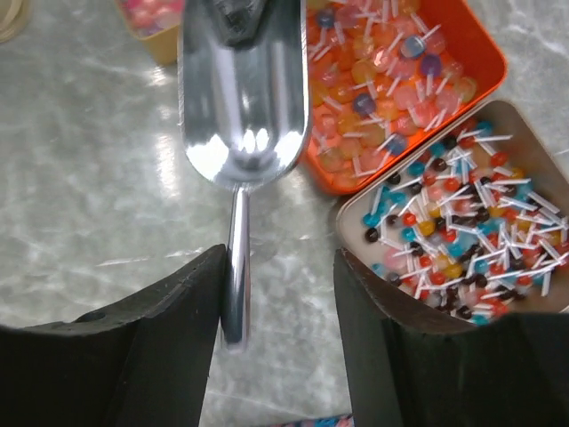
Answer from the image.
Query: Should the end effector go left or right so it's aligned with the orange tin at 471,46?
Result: right
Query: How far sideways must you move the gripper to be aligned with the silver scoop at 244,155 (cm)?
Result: 1.5 to the left
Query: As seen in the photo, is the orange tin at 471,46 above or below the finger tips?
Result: above
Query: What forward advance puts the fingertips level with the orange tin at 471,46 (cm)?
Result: 23.1
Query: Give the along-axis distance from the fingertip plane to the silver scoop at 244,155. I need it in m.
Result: 0.034
